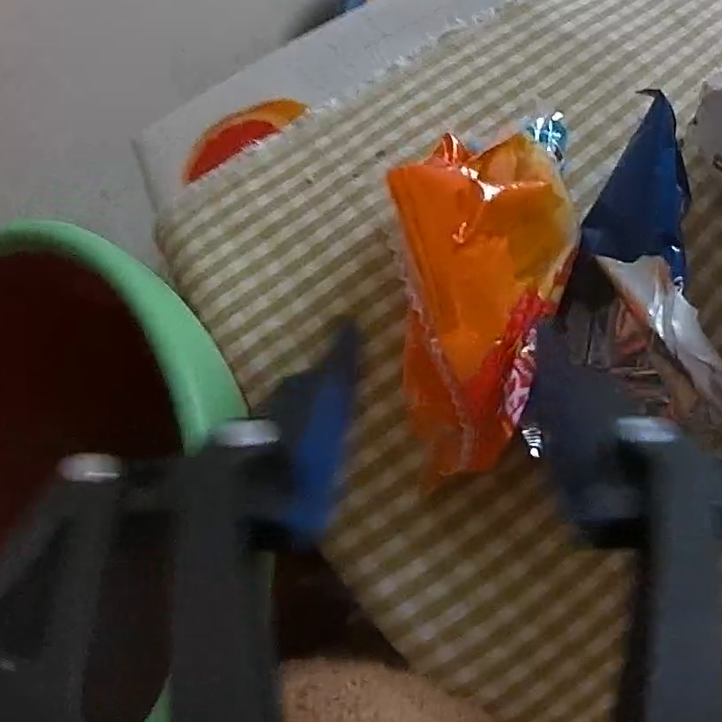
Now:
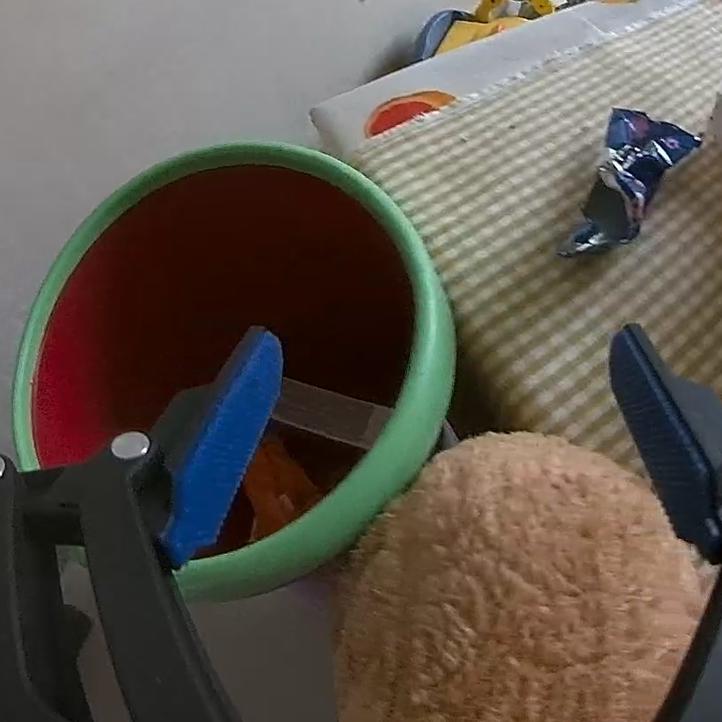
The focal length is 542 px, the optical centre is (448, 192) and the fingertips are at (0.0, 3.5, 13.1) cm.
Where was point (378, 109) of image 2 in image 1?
[205, 137]
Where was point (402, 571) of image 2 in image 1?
out of view
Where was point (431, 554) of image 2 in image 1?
out of view
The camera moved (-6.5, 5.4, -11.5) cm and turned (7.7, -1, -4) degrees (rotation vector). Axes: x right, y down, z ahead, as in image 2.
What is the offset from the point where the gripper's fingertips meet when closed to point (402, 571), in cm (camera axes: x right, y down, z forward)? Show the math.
Same point in image 1: out of view, so can't triangulate
Depth by eye ≈ 13.7 cm
Right of the camera ≈ -1.4 cm
Down from the camera ≈ 11.7 cm
From the fingertips = (right, down, depth) - fingertips = (-1.4, 11.7, 13.7) - (0.0, 3.5, 13.1) = (-1.4, 8.2, 0.6) cm
Between the fingers? no
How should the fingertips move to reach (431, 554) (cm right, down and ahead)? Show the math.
Same point in image 1: out of view, so can't triangulate
Depth by eye ≈ 13.6 cm
Right of the camera ≈ -0.5 cm
Down from the camera ≈ 10.9 cm
From the fingertips = (right, down, depth) - fingertips = (-0.5, 10.9, 13.6) - (0.0, 3.5, 13.1) = (-0.5, 7.4, 0.5) cm
Between the fingers? no
